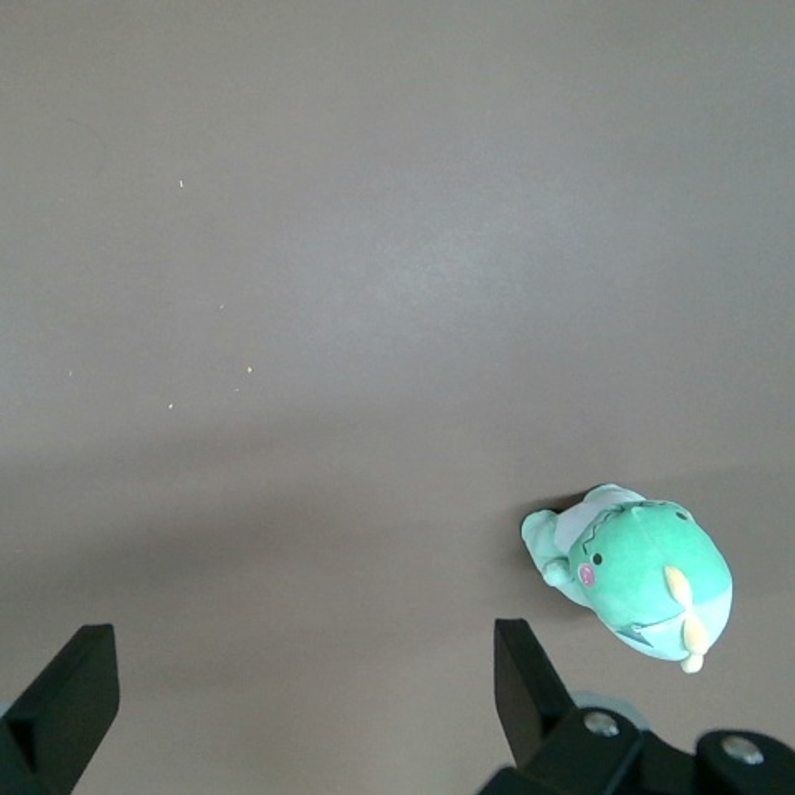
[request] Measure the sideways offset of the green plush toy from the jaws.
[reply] I'd say 20.7 centimeters right.
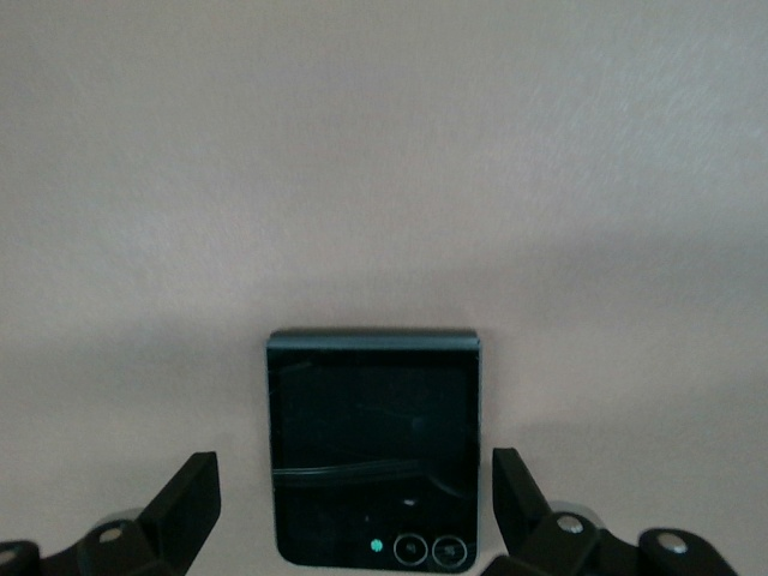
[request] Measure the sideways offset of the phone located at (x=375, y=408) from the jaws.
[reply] I'd say 0.7 centimeters right.
